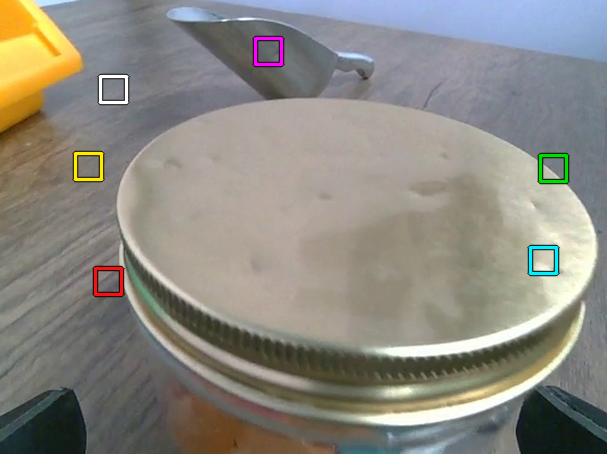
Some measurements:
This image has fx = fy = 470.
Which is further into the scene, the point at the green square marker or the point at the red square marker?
point at the green square marker
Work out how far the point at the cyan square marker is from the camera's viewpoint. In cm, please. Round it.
6
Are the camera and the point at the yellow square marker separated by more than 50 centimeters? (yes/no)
No.
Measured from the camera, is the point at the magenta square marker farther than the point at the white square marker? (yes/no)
No.
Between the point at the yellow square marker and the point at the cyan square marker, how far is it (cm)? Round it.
21
